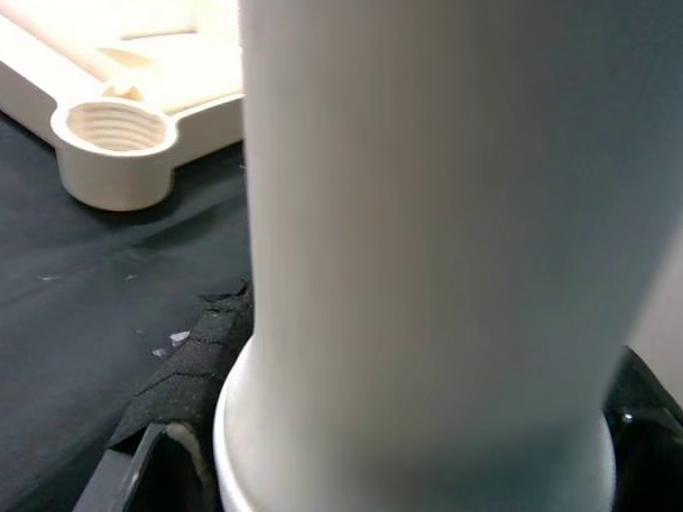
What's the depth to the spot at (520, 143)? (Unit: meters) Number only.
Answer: 0.042
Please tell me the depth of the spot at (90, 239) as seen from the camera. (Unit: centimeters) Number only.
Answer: 23.3
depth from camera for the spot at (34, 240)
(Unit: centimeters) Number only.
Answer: 22.0
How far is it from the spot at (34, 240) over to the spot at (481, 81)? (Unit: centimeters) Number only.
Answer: 24.2
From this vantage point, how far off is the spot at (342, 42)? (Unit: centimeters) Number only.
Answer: 4.2
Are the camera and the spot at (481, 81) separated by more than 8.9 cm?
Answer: No
